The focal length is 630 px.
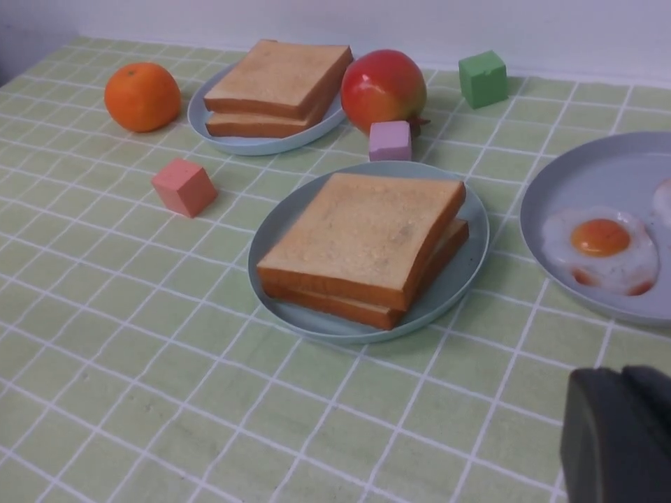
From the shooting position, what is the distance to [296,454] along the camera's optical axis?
1.282 feet

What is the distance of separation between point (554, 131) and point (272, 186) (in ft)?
0.844

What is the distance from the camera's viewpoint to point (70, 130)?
2.478ft

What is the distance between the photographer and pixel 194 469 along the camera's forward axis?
40.0cm

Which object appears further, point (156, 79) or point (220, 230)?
point (156, 79)

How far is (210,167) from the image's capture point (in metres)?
0.636

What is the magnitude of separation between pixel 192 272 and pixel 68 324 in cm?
10.6

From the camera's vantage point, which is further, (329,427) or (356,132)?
(356,132)

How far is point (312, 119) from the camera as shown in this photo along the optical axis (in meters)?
0.626

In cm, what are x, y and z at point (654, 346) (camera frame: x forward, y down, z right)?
(38.5, 5.8, 19.7)

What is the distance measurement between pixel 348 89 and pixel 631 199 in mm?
254

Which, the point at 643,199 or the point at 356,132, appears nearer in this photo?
the point at 643,199

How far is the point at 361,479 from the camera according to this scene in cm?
36.9

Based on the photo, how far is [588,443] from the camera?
85 millimetres

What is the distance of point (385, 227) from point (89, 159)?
40.2 cm

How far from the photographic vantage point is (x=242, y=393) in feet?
1.421

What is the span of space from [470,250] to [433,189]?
0.055 meters

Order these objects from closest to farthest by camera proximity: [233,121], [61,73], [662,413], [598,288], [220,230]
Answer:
1. [662,413]
2. [598,288]
3. [220,230]
4. [233,121]
5. [61,73]

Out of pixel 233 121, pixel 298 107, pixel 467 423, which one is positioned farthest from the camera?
pixel 233 121

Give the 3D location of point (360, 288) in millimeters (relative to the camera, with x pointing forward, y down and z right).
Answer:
(409, 24, 16)

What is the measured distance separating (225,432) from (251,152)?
0.984ft

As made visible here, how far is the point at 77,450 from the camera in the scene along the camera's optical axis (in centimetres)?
43.2

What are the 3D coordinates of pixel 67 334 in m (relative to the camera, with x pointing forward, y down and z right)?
(0.513, 0.066, -0.212)
